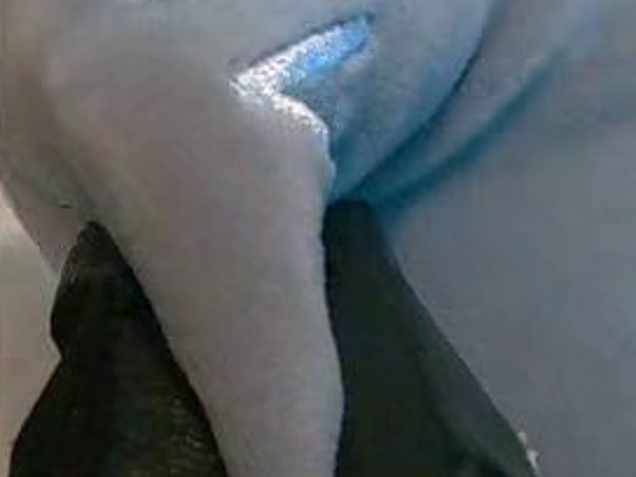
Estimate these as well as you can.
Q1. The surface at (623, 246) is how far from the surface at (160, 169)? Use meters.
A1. 0.051

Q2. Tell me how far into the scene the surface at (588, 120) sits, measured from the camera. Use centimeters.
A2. 10.4

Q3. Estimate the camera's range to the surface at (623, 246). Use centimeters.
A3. 9.9

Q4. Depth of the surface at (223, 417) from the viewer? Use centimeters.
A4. 6.3

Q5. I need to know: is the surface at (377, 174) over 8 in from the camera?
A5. No

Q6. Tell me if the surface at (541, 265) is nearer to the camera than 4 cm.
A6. No

